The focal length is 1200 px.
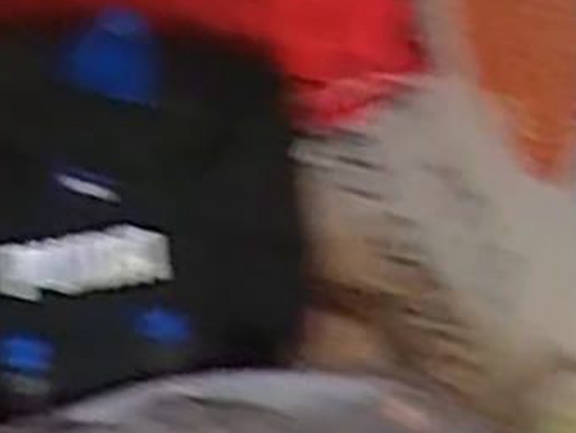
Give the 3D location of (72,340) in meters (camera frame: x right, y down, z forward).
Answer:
(-0.178, 0.102, 1.005)

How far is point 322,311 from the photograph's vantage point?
121.5 cm

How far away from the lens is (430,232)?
120.7cm

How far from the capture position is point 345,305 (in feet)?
3.925

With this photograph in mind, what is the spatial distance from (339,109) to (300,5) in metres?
0.178

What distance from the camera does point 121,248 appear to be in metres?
1.010

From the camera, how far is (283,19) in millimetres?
1091

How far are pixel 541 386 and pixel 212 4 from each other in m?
0.449

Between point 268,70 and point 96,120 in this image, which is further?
point 268,70

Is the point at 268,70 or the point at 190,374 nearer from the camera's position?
the point at 190,374

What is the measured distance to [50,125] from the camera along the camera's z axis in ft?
3.249

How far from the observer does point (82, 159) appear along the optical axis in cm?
97.9

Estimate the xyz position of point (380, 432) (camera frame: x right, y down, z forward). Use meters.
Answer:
(0.076, 0.175, 0.969)

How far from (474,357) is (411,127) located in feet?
0.953

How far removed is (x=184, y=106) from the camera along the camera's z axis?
0.950 m

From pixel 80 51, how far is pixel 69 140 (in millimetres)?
73

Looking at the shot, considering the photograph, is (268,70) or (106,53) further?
(268,70)

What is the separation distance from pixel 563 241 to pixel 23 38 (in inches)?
19.58

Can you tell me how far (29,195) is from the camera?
1015 millimetres

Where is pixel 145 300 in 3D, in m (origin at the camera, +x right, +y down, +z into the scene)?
(-0.116, 0.069, 0.992)

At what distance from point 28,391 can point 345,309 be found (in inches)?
13.35
